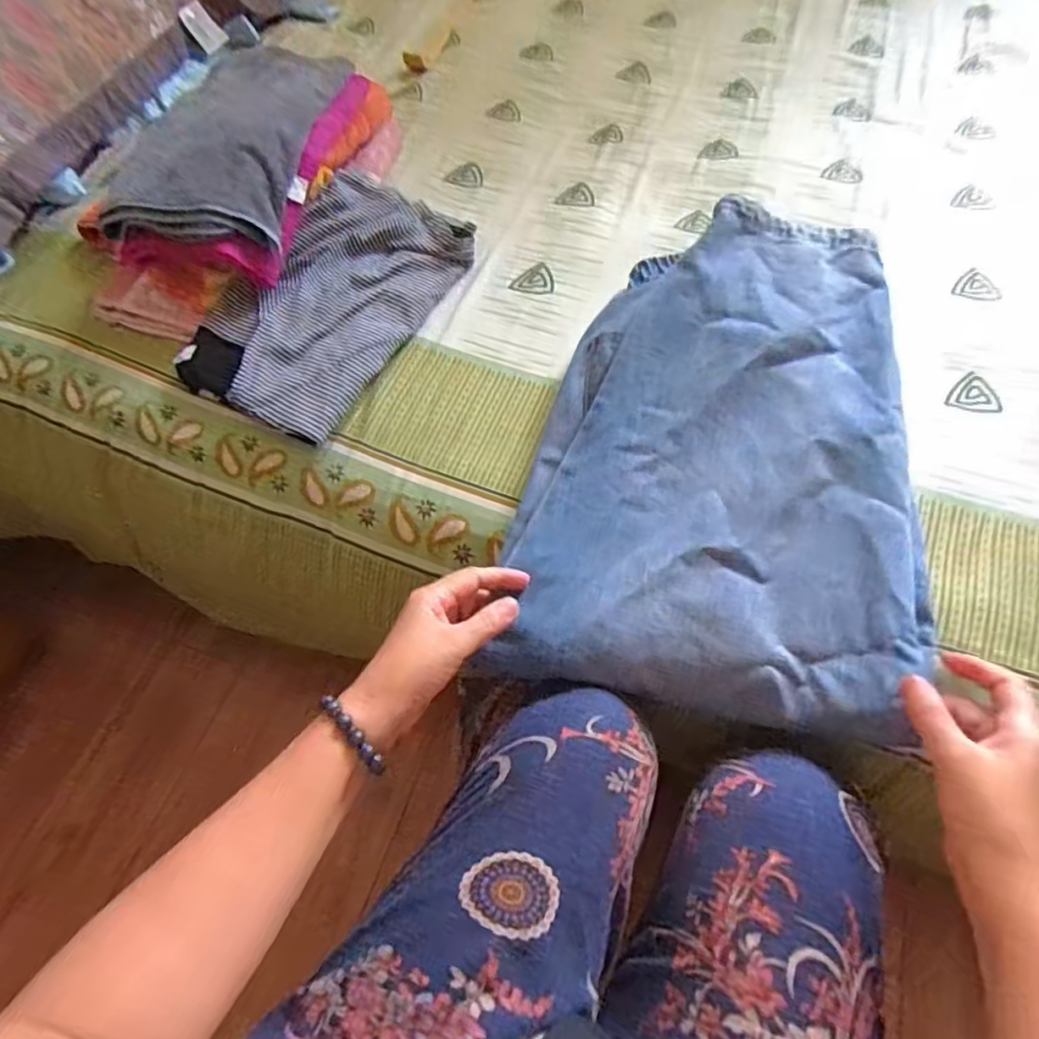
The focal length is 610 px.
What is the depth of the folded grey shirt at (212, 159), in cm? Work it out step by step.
Opposite edges: (104, 233), (352, 66)
Physical span ≈ 31.8 cm
Span in pixels = √((352 − 104)² + (233 − 66)²) = 299 px
Depth = focal length × physical span ÷ span in pixels = 610 × 31.8 ÷ 299 = 64.9 cm
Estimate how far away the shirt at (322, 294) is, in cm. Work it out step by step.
Opposite edges: (415, 202), (239, 412)
Physical span ≈ 28.4 cm
Span in pixels = √((415 − 239)² + (412 − 202)²) = 274 px
Depth = focal length × physical span ÷ span in pixels = 610 × 28.4 ÷ 274 = 63.2 cm
